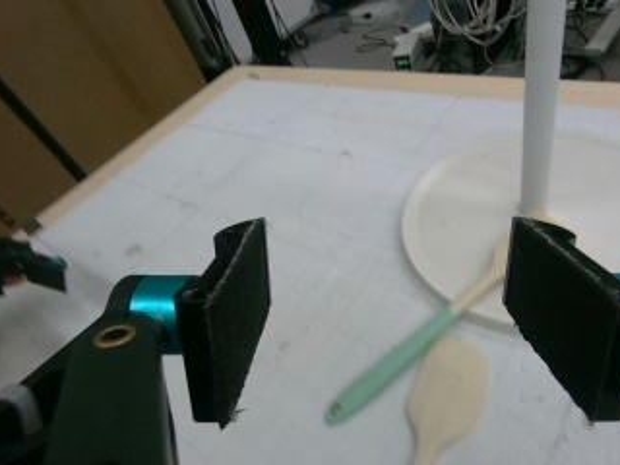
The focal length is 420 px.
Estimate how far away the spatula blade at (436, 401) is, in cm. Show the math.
True size ≈ 4.2 cm
Edges: (409, 391), (478, 417)
Size in the image = sqrt((478 - 409)^2 + (417 - 391)^2) = 74 px
Distance from the camera = focal length * true size / size in the image = 420 * 4.2 / 74 = 23.8 cm
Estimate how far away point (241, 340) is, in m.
0.082
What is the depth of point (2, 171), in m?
1.636
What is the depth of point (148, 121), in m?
1.980
